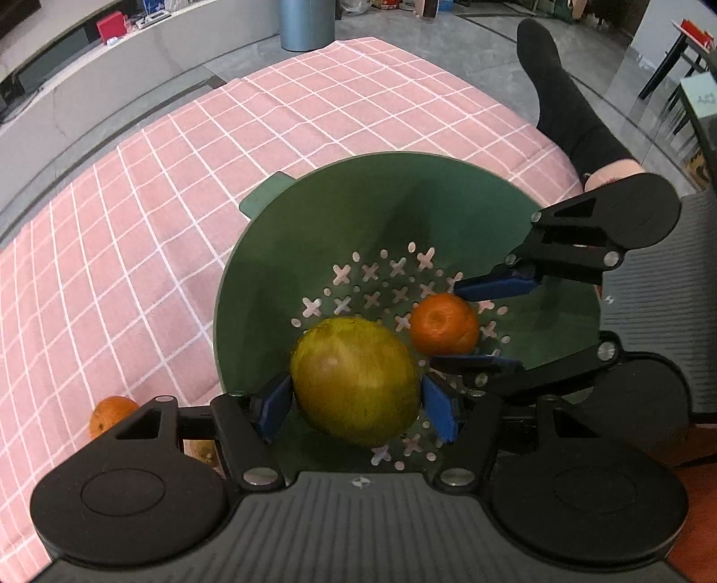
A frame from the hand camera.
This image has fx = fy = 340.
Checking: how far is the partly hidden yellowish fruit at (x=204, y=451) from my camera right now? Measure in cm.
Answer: 16.3 cm
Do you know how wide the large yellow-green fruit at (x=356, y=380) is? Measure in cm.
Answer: 5.4 cm
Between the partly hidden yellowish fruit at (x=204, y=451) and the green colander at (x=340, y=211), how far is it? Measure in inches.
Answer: 6.5 in
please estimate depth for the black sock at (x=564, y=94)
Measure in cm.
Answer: 28.3 cm
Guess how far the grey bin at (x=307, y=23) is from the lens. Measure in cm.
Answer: 100.1 cm
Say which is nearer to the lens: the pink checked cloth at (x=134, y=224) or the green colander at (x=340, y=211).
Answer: the green colander
